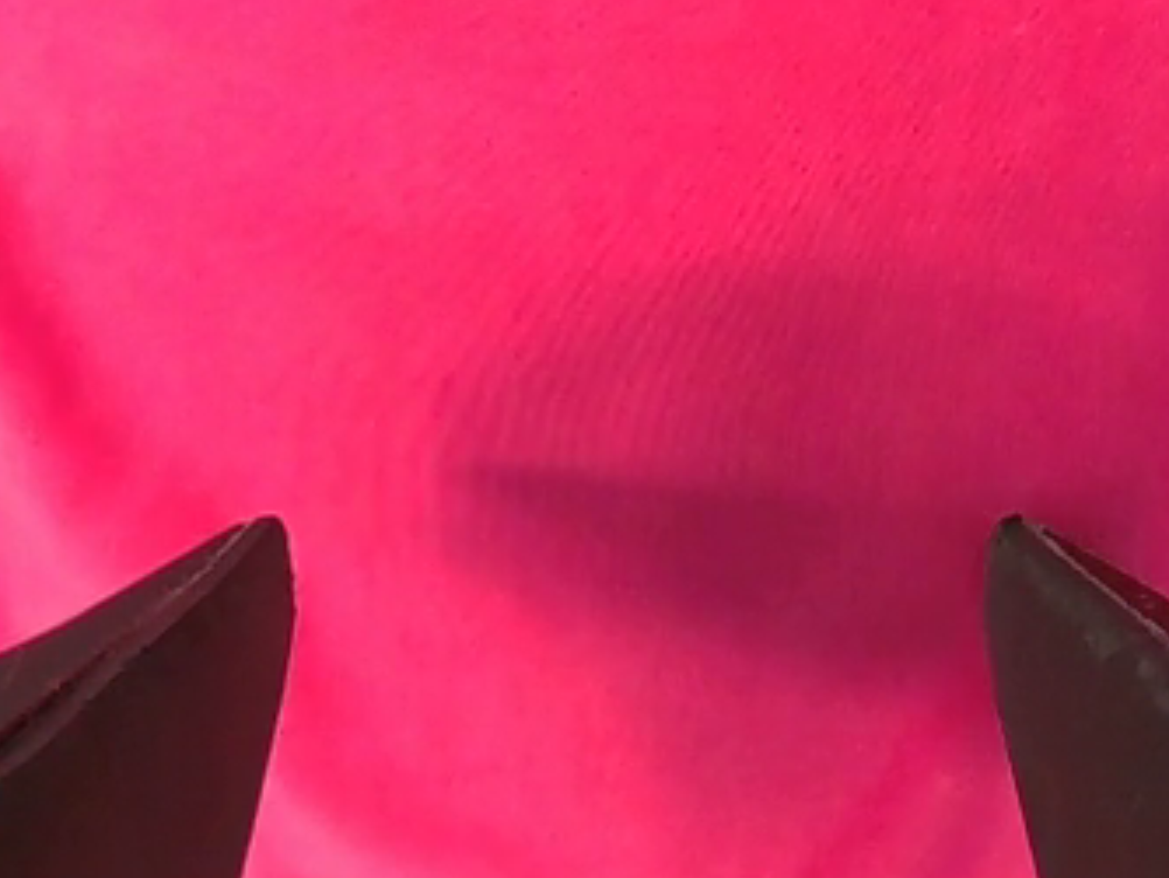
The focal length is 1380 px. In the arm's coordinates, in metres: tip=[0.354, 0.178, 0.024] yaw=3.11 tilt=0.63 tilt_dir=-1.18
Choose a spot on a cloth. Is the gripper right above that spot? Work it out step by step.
Cloth: pixel (638, 82)
Spot straight below the gripper: (664, 518)
Offset right in the image ~ -0.003 m
Offset up in the image ~ 0.049 m
Image right, in the arm's axes = (cos(yaw), sin(yaw)) = (cos(3.11), sin(3.11)) = (-1.000, 0.032)
Image up, in the arm's axes = (-sin(yaw), cos(yaw)) = (-0.032, -1.000)
Move = offset right * image right + offset up * image up = -0.003 * (-1.000, 0.032) + 0.049 * (-0.032, -1.000) = (0.001, -0.049) m
New position = tip + move = (0.354, 0.178) + (0.001, -0.049) = (0.355, 0.129) m
Distance to move = sqrt(0.001**2 + (-0.049)**2) = 0.049 m
Lined up (within 0.02 m)? 0.049 >= 0.02, so no
